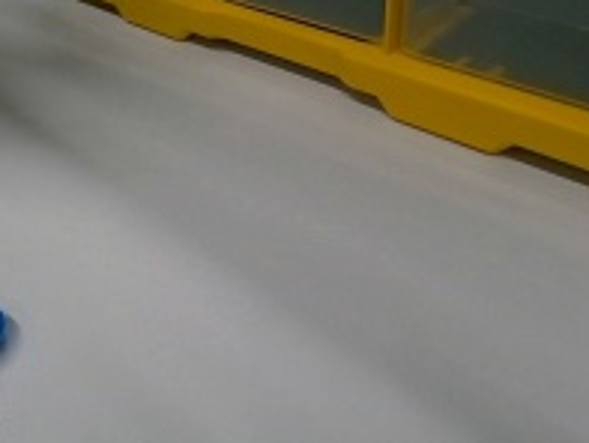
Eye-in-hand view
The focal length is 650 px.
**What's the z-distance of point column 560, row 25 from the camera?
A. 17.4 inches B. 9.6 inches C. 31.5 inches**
B. 9.6 inches

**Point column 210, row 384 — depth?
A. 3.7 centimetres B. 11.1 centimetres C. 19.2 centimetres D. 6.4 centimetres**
C. 19.2 centimetres

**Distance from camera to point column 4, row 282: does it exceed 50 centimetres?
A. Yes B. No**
B. No

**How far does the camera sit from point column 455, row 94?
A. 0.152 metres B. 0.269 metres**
B. 0.269 metres

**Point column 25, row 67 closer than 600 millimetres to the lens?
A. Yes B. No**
A. Yes

